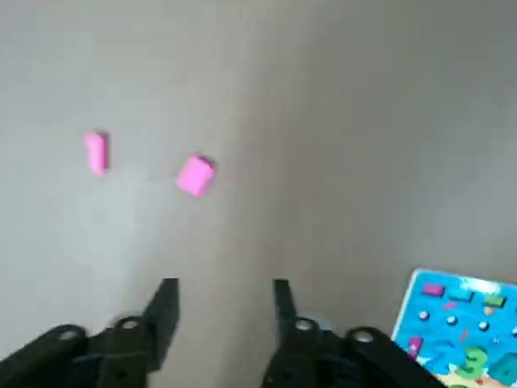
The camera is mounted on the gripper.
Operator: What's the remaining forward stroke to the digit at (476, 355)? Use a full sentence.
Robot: To be level with the digit at (476, 355), the gripper must still advance 211 mm.
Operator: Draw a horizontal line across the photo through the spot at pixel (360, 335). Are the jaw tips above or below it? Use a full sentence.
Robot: In the photo, the jaw tips are above the spot at pixel (360, 335).
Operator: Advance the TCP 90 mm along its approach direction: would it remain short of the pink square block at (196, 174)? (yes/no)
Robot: Yes.
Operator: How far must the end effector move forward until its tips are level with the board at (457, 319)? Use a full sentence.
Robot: The fingertips would draw even with the board after a forward move of 211 mm.
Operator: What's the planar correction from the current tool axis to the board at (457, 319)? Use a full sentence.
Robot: Aligning the claw with the board at (457, 319) in the gripper's own frame takes 249 mm right and 129 mm down.
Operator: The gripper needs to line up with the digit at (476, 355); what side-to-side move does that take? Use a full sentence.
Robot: Compared with the fingertips, the digit at (476, 355) sits off to the side by 274 mm right.
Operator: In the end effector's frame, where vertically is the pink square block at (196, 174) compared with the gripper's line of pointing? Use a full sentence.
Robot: In the end effector frame, the vertical misalignment between the approach axis and the pink square block at (196, 174) is 41 mm up.
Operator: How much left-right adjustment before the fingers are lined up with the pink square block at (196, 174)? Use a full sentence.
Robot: Laterally, the pink square block at (196, 174) lies away from the gripper tips by 42 mm left.
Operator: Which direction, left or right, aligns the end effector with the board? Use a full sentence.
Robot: The side of the gripper that the board is on is the right.
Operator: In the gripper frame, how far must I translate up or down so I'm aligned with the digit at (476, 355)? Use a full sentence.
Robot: In the tool frame, the up-or-down offset from the tool line to the digit at (476, 355) is 173 mm down.
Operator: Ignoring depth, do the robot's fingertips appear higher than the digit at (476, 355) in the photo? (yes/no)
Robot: Yes.
